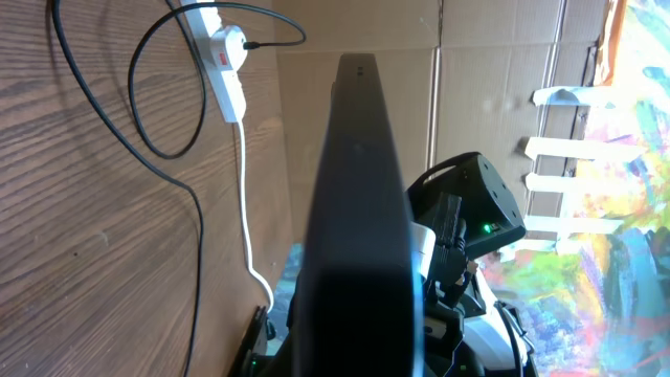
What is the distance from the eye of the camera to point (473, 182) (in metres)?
0.225

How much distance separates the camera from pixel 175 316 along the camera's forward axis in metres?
0.417

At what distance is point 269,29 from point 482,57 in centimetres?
56.8

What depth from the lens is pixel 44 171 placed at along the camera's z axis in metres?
0.249

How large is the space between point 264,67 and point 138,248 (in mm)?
586

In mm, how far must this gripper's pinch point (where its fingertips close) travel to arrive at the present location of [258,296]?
693

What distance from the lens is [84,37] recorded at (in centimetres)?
28.7

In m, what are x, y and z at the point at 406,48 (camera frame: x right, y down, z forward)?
(0.191, -0.380, 0.916)

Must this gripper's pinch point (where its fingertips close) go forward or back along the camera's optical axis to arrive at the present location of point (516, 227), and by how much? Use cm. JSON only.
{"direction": "forward", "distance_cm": 13.8}

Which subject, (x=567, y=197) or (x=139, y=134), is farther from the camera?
(x=567, y=197)

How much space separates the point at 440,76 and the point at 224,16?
59.4cm

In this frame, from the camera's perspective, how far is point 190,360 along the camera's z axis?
0.449 m

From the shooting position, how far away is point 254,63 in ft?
2.470

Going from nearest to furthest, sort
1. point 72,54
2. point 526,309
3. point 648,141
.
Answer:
point 72,54 → point 648,141 → point 526,309

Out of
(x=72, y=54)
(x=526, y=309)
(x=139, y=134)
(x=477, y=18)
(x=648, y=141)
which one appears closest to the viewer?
(x=72, y=54)

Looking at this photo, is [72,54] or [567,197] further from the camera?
[567,197]

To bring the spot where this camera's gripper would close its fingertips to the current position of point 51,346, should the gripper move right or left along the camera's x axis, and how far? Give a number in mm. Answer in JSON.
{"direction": "left", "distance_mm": 212}

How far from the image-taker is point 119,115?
0.328 m

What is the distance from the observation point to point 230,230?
1.961 ft

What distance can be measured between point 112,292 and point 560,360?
1510 mm

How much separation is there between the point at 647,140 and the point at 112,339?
1317 millimetres

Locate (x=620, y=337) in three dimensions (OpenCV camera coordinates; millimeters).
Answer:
(1017, 531, 1205)

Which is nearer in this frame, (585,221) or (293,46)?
(293,46)

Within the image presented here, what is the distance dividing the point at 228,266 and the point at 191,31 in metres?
0.370

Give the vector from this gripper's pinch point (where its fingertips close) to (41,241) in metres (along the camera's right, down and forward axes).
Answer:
(-0.214, 0.004, 0.150)

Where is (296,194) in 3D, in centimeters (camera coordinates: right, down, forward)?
(-12.4, 1.6, 107.9)

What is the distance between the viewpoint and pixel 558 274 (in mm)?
1131
